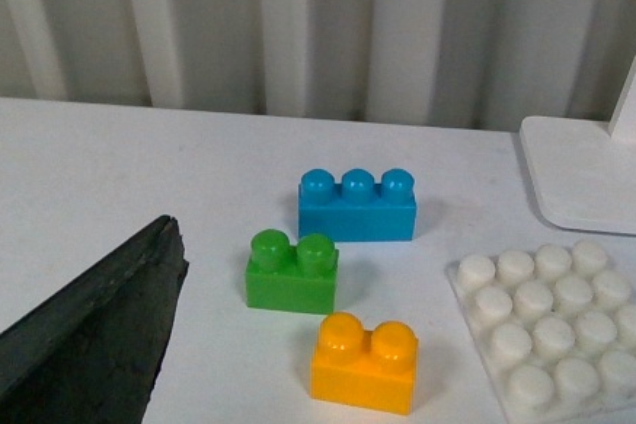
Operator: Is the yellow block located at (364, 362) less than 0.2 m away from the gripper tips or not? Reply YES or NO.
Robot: NO
